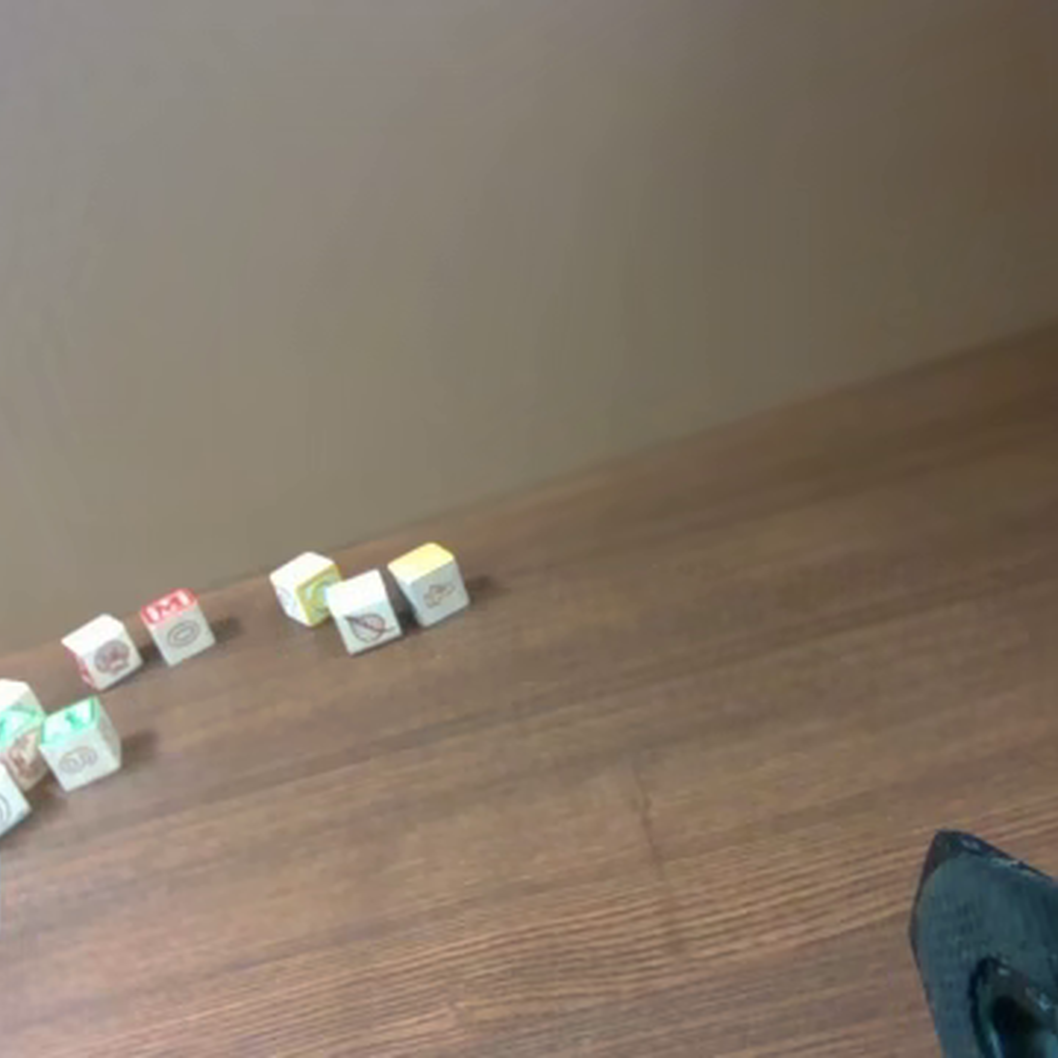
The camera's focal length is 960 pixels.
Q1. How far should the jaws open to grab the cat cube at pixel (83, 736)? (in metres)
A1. ~0.034 metres.

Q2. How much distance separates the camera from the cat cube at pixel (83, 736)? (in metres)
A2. ~0.473 metres.

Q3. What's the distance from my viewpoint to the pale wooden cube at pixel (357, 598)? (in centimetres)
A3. ~51.0 centimetres.

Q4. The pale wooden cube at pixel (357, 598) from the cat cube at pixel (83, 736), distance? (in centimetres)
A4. ~15.3 centimetres.

